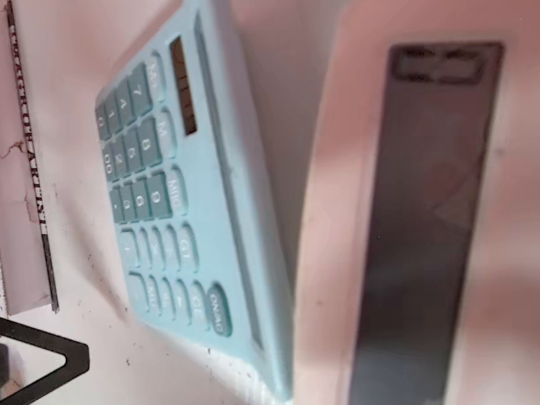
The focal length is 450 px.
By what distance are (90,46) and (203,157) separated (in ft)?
0.51

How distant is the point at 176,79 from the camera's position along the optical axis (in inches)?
6.09

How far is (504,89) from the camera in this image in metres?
0.10

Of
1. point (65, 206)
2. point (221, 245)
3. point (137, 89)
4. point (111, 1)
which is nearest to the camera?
point (221, 245)

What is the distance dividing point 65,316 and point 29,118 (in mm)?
160

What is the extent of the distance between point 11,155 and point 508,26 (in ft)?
1.14

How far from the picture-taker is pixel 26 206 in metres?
0.34

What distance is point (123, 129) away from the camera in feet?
0.67

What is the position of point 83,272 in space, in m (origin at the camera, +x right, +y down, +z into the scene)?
(-0.137, 0.048, 0.308)

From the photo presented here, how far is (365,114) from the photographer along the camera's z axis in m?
0.11

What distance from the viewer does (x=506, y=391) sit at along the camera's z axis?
0.360 feet

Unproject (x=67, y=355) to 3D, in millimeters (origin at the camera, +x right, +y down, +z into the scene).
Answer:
(-125, 89, 259)

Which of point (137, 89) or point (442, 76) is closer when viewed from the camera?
point (442, 76)

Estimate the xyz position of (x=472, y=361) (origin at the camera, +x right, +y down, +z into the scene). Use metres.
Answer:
(0.041, 0.031, 0.112)

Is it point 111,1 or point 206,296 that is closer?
point 206,296

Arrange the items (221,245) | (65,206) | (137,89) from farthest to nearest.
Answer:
1. (65,206)
2. (137,89)
3. (221,245)

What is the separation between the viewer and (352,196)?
11.3 cm

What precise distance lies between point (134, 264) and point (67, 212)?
129mm

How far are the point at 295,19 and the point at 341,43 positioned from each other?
5.1cm

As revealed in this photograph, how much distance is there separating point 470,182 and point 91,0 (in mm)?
227

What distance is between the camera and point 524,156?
9.9 cm

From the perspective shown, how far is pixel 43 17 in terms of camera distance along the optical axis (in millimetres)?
295
